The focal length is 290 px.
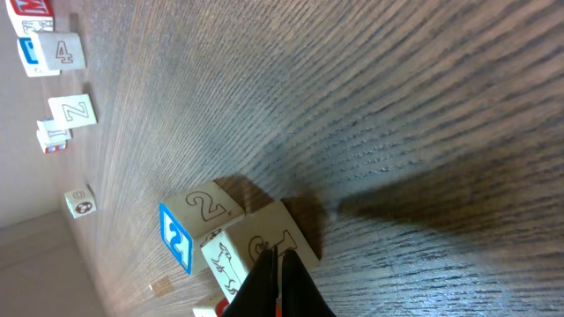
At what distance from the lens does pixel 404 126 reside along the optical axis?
7.6cm

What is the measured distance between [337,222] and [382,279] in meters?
0.024

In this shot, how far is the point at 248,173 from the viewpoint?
0.131 m

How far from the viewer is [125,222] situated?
0.325 meters

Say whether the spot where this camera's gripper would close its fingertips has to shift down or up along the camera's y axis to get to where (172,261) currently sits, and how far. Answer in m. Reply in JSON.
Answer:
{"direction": "down", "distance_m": 0.055}

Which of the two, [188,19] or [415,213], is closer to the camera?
[415,213]

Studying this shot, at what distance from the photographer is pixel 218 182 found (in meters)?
0.152

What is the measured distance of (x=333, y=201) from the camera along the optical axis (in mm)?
100

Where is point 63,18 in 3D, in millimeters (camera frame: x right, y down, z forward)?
(-205, -132, 268)

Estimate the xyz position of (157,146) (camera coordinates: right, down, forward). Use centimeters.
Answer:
(-8.4, -0.8, 19.6)

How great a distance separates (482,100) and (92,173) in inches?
16.81

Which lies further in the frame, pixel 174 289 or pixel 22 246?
pixel 22 246

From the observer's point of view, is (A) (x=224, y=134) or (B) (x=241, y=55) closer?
(B) (x=241, y=55)

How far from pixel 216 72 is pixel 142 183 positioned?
158 millimetres

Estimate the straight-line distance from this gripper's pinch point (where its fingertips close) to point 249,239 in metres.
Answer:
0.014

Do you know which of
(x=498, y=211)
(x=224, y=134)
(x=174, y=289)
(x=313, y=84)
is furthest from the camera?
(x=174, y=289)

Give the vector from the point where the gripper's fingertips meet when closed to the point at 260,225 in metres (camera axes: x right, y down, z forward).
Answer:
(-0.007, -0.010, 0.012)

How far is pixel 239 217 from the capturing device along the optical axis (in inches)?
5.41

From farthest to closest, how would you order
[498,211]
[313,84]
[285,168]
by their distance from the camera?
1. [285,168]
2. [313,84]
3. [498,211]

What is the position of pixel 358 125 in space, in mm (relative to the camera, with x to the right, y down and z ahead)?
(24, -10, 85)

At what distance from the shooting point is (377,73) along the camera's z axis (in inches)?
3.03

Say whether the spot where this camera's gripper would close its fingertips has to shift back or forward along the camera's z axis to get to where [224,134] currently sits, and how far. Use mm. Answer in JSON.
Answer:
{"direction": "forward", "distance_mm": 41}

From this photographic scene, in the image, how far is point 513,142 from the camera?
61mm

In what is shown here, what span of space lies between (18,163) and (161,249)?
1.927ft

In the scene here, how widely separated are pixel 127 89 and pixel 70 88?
0.183 m

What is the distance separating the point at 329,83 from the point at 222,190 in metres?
0.085

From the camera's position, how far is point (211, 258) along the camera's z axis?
11.3 centimetres
